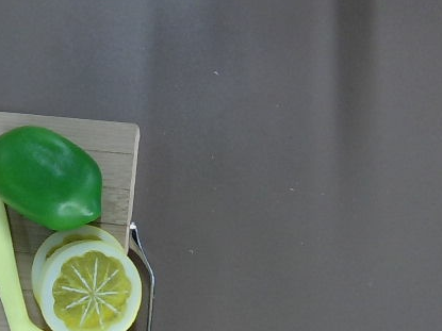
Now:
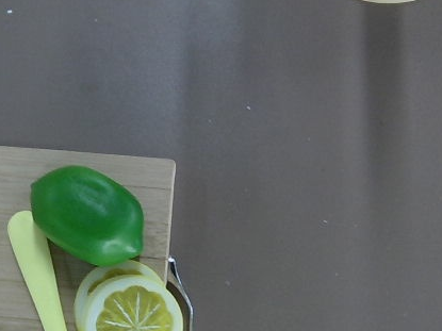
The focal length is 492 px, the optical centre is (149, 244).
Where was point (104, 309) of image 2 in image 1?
[61, 274]
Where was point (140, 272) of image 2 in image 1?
[99, 238]
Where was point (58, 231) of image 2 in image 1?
[12, 193]
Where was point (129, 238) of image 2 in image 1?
[85, 201]
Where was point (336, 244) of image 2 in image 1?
[301, 213]
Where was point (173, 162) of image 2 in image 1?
[136, 126]
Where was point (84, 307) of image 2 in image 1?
[41, 272]
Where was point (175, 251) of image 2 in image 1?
[138, 219]
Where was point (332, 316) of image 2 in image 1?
[296, 286]
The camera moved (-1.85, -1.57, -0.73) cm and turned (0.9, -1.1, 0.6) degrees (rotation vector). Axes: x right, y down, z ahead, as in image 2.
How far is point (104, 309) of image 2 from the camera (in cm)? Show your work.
In image 1: (61, 274)
Lens distortion: small
With the camera's turn undone = (61, 274) rotated by (-0.9, 1.1, -0.6) degrees = (71, 283)
Parallax in x = 71 - 104 = -33 px
Pixels from centre = 71 - 149 = -78 px
Depth = (focal length · move right - pixels from centre · move ahead) / parallax = (492 · (-1.85) - (-78) · (-0.73)) / (-33) = (-910.2 - 56.94) / (-33) = -967.14 / (-33) = 29.3 cm
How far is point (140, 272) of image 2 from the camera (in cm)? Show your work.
In image 1: (99, 238)
Lens distortion: small
With the camera's turn undone = (99, 238) rotated by (-0.9, 1.1, -0.6) degrees = (109, 246)
Parallax in x = 109 - 140 = -31 px
Pixels from centre = 109 - 149 = -40 px
Depth = (focal length · move right - pixels from centre · move ahead) / parallax = (492 · (-1.85) - (-40) · (-0.73)) / (-31) = (-910.2 - 29.2) / (-31) = -939.4 / (-31) = 30.3 cm
